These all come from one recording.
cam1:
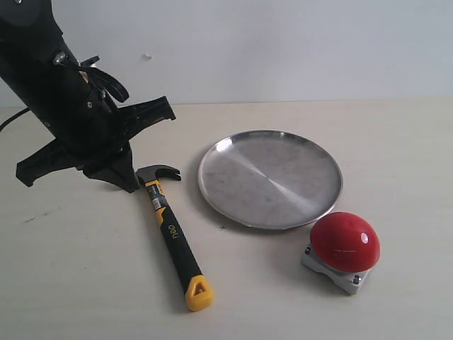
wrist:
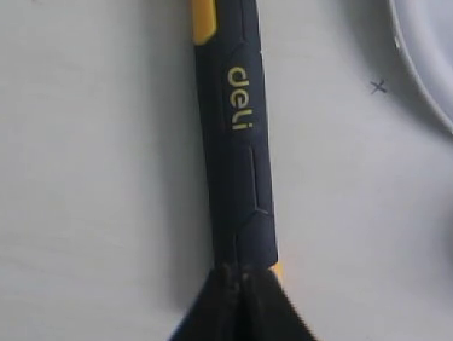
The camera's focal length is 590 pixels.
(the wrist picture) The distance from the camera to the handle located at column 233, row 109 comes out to 24.8 centimetres.
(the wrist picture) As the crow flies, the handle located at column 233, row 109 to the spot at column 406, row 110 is 10.1 centimetres.
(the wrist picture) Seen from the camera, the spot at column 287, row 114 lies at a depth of 28.1 centimetres.
